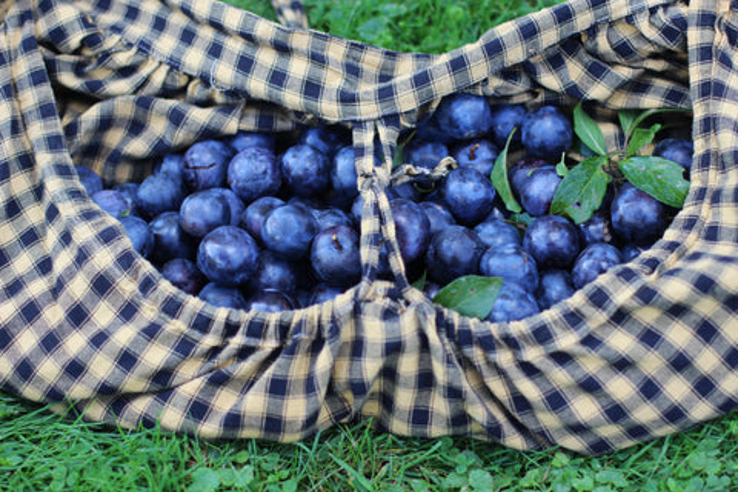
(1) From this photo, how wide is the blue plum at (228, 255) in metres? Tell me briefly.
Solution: I'd say 0.032 meters.
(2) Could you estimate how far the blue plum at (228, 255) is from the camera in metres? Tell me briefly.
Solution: Close to 0.532 meters.
